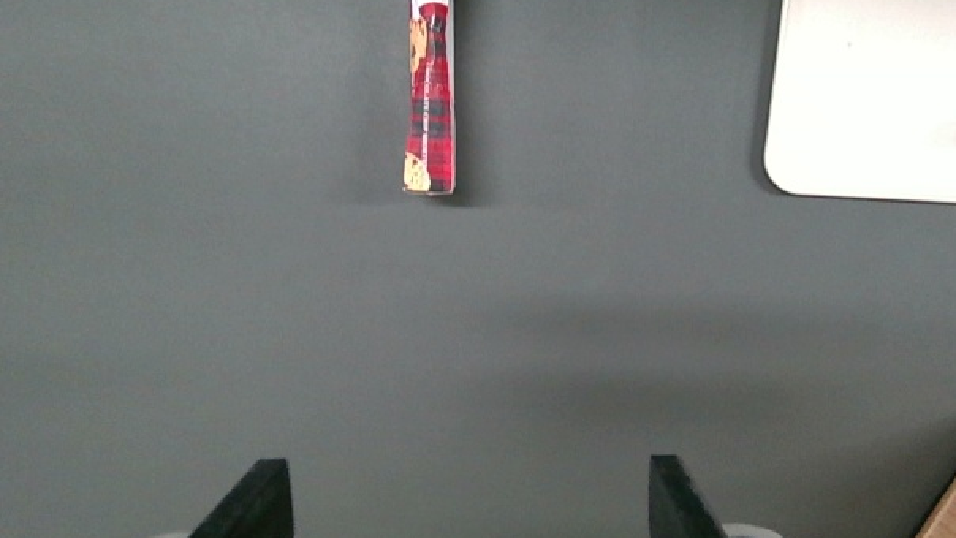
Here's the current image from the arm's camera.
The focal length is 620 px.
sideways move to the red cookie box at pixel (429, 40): Left: 4.7 cm.
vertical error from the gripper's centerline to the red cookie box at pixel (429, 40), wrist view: Up: 16.8 cm.
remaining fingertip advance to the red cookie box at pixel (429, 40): 33.0 cm.
